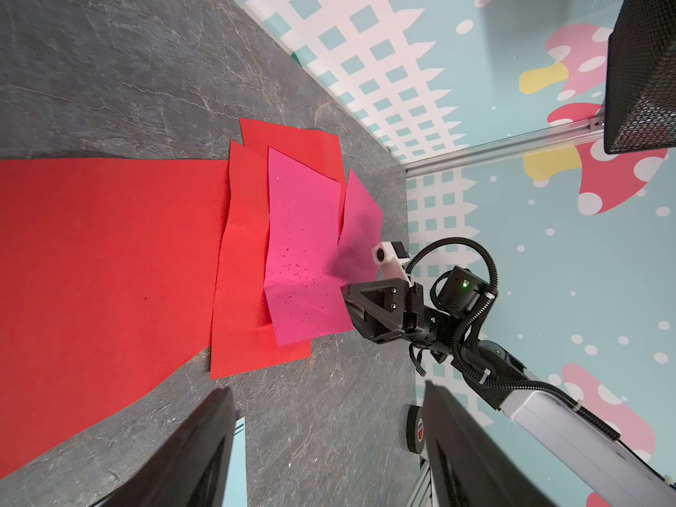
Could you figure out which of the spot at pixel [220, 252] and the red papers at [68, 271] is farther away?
the spot at pixel [220, 252]
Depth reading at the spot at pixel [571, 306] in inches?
24.9 in
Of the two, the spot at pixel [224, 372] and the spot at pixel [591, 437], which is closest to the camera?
the spot at pixel [224, 372]
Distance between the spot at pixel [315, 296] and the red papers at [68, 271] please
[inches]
9.8 in
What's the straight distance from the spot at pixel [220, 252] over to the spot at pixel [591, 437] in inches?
18.3 in
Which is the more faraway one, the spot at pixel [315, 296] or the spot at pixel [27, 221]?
the spot at pixel [315, 296]
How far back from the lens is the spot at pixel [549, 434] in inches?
14.5 in
